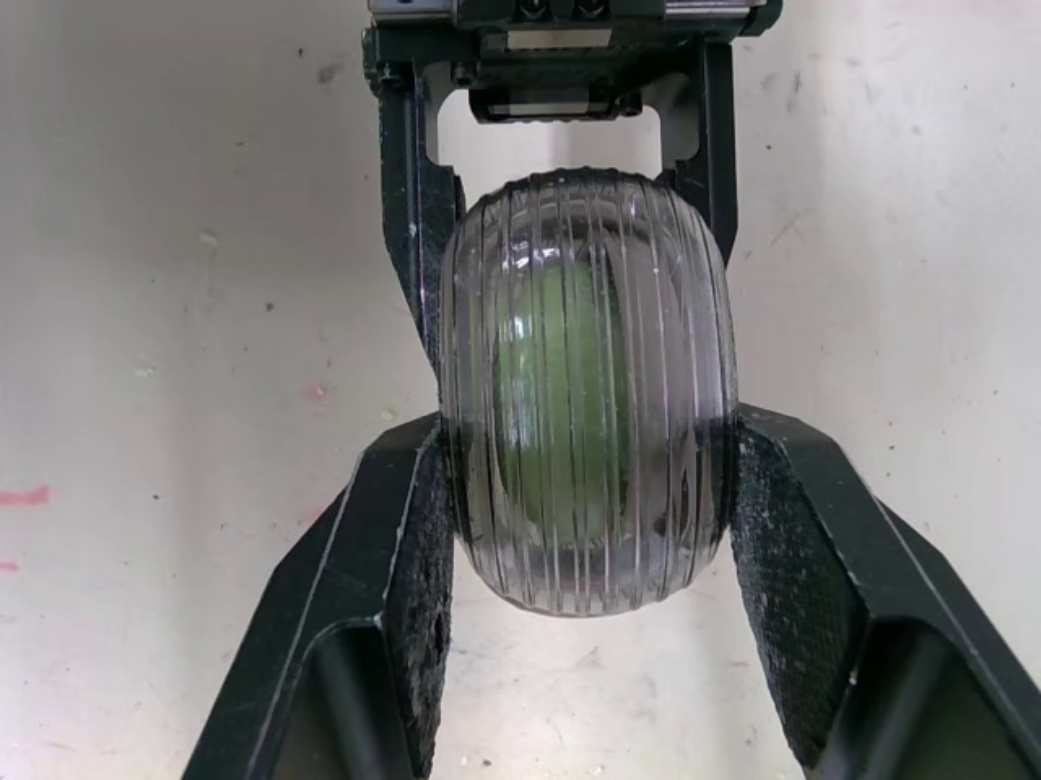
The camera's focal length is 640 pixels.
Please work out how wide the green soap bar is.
0.7 inches.
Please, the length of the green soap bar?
1.5 inches.
